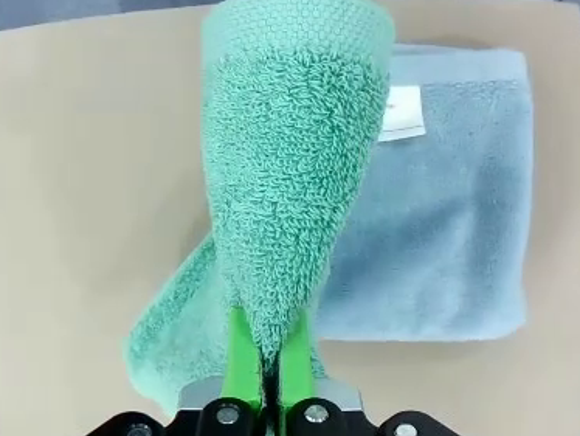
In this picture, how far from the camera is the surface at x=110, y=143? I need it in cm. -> ~34 centimetres
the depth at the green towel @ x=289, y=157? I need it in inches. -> ~5 inches
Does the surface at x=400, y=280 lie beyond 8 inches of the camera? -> yes
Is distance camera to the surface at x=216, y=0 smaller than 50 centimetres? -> no
